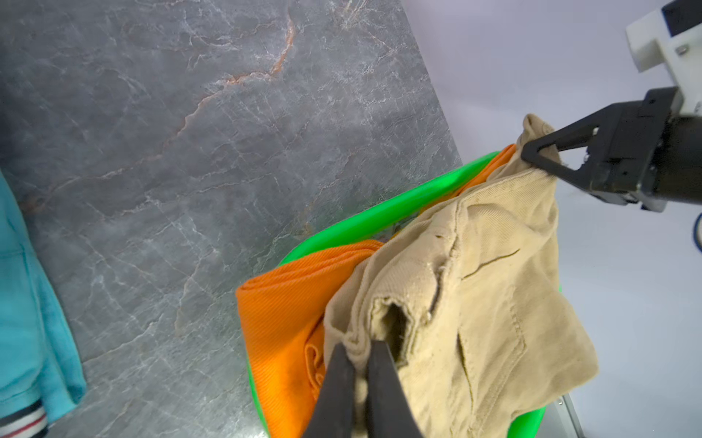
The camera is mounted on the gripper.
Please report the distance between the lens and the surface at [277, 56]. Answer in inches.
Around 10.1 in

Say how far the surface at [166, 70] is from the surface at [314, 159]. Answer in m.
Around 0.140 m

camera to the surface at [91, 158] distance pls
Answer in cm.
Around 17.0 cm

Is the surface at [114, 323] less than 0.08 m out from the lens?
No

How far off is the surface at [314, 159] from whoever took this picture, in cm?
Around 26.4 cm

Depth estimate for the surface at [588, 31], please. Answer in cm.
Around 29.0 cm

